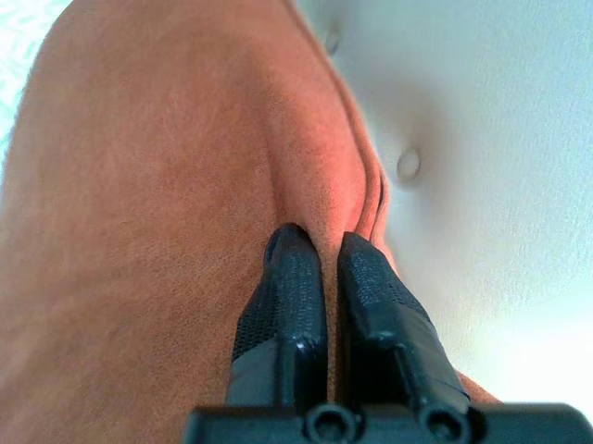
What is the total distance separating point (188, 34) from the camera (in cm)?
13.6

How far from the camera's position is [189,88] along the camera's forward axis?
0.13m

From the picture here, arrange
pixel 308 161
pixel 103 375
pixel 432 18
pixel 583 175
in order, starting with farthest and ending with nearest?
pixel 432 18, pixel 583 175, pixel 103 375, pixel 308 161

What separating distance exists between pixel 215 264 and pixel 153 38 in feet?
0.31

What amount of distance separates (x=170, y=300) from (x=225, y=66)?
76 mm

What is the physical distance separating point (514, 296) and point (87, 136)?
22.2 cm

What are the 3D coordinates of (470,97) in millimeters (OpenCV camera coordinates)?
(108, -75, 229)

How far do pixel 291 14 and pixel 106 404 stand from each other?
0.14 metres

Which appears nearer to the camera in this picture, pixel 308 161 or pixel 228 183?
pixel 308 161

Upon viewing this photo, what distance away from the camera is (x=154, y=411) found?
0.322 feet

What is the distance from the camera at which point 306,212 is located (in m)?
0.09

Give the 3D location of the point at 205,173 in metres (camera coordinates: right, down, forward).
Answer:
(-0.028, -0.015, 0.120)

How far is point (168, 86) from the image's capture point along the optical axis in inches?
5.28

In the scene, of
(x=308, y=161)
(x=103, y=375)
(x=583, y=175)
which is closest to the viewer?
(x=308, y=161)

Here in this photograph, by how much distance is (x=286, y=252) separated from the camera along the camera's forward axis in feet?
0.25

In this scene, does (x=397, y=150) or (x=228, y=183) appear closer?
(x=228, y=183)

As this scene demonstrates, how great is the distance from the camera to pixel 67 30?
0.18m

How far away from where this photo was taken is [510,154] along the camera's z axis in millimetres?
207

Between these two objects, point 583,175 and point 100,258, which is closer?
point 100,258

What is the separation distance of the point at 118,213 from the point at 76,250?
2.5 cm

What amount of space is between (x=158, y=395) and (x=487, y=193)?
20.0 centimetres

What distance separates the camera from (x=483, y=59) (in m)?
0.22

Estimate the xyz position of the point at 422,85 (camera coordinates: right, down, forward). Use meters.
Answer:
(0.090, -0.093, 0.260)
